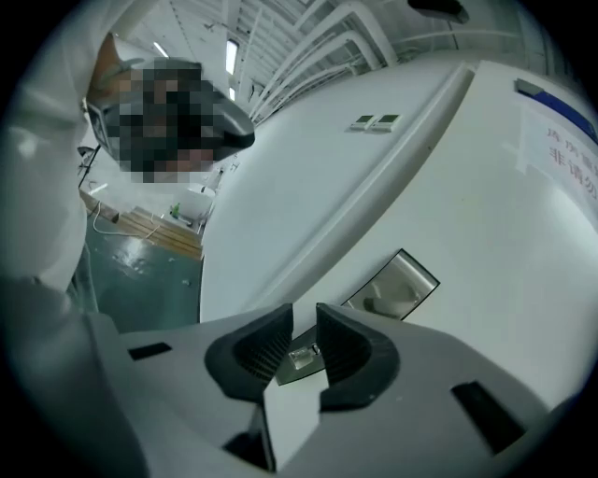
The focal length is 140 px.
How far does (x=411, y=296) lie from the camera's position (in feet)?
0.524

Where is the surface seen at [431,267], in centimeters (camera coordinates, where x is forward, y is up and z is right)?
(16.2, -4.6, 19.1)

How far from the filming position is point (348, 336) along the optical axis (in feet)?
0.219

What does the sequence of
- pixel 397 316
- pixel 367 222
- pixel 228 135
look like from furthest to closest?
1. pixel 367 222
2. pixel 397 316
3. pixel 228 135

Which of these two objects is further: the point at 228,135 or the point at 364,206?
the point at 364,206

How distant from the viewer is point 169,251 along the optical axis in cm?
128.4

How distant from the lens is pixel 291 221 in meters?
0.485

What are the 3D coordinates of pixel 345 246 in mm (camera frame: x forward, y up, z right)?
(289, -22, 93)

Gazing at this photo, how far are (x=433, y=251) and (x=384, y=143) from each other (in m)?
0.344

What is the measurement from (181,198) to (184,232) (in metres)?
0.788

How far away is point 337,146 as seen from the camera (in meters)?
0.493

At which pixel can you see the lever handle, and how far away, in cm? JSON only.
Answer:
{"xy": [397, 286], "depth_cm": 17.8}

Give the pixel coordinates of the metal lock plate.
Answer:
(302,357)

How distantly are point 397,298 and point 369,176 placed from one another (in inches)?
11.42

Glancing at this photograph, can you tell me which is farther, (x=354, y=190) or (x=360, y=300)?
(x=354, y=190)

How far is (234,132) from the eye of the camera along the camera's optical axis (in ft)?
0.290

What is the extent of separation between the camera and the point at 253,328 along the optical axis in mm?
67

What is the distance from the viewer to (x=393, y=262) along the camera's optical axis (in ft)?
0.637

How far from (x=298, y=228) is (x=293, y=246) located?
0.205 ft
